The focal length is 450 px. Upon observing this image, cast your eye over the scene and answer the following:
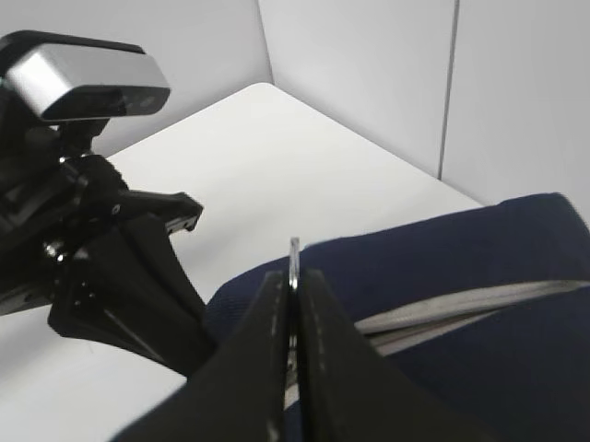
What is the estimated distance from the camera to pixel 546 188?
45.0cm

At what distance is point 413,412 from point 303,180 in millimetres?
568

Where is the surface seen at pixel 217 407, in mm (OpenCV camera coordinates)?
(-11, 28, 63)

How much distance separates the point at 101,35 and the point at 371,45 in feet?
1.294

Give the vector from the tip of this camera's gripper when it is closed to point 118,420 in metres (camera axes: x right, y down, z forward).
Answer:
(-0.161, 0.171, 0.293)

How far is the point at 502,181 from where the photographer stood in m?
0.492

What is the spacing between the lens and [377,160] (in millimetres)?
628

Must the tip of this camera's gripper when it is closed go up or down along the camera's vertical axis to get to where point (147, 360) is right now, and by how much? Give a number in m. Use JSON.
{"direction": "down", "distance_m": 0.131}

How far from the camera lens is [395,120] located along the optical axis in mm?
599

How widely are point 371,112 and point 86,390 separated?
47.9cm

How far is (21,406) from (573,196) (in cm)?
56.5

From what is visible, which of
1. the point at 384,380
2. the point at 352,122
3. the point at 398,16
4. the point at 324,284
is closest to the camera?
the point at 384,380

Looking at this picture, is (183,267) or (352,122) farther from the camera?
(352,122)

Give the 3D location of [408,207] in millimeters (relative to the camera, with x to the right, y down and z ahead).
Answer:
(136, 4, 551)

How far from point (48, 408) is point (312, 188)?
38.0cm

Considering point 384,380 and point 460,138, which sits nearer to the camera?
point 384,380

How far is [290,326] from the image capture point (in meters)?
0.099

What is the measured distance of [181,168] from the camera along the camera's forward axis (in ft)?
2.286

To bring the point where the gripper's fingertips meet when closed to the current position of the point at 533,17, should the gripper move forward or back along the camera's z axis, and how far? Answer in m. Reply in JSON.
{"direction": "forward", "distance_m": 0.254}

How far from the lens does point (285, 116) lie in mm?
755

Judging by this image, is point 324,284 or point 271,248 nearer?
point 324,284

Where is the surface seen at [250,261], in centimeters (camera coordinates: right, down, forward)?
(-5.5, 6.7, 53.3)

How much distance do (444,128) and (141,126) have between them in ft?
1.682

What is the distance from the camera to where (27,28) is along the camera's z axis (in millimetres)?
610

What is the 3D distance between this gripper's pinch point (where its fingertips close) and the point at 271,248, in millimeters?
423

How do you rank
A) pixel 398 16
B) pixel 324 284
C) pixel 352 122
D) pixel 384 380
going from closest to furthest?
pixel 384 380
pixel 324 284
pixel 398 16
pixel 352 122

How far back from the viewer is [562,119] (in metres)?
0.398
